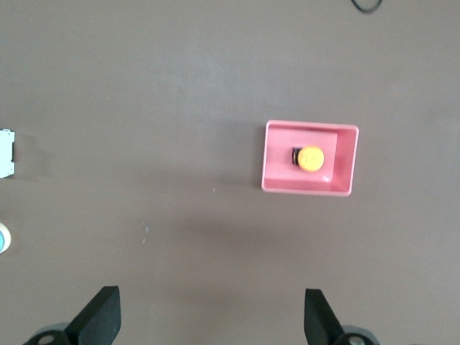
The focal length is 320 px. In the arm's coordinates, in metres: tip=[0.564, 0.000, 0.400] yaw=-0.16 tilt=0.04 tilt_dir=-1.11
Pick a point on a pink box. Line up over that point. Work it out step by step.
Pink box: at (284, 177)
Going straight down, the gripper lands at: (222, 182)
Gap right in the picture ~ 0.110 m
Gap up in the picture ~ 0.007 m
Picture right, in the arm's axes = (cos(yaw), sin(yaw)) = (cos(-0.16), sin(-0.16)) = (0.987, -0.159)
Picture up, in the arm's axes = (-sin(yaw), cos(yaw)) = (0.159, 0.987)
Move = gap right * picture right + gap up * picture up = 0.110 * (0.987, -0.159) + 0.007 * (0.159, 0.987) = (0.110, -0.011) m
Target = tip + move = (0.564, 0.000) + (0.110, -0.011) = (0.674, -0.011) m
Length of the move = sqrt(0.110**2 + (-0.011)**2) = 0.111 m
Already lined up (within 0.02 m)? 0.111 >= 0.02, so no
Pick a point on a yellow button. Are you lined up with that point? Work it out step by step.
Yellow button: at (311, 157)
Going straight down, the gripper lands at: (222, 182)
Gap right in the picture ~ 0.138 m
Gap up in the picture ~ 0.048 m
Picture right, in the arm's axes = (cos(yaw), sin(yaw)) = (cos(-0.16), sin(-0.16)) = (0.987, -0.159)
Picture up, in the arm's axes = (-sin(yaw), cos(yaw)) = (0.159, 0.987)
Move = gap right * picture right + gap up * picture up = 0.138 * (0.987, -0.159) + 0.048 * (0.159, 0.987) = (0.144, 0.025) m
Target = tip + move = (0.564, 0.000) + (0.144, 0.025) = (0.708, 0.025) m
Length of the move = sqrt(0.144**2 + 0.025**2) = 0.146 m
Lined up (within 0.02 m)? 0.146 >= 0.02, so no
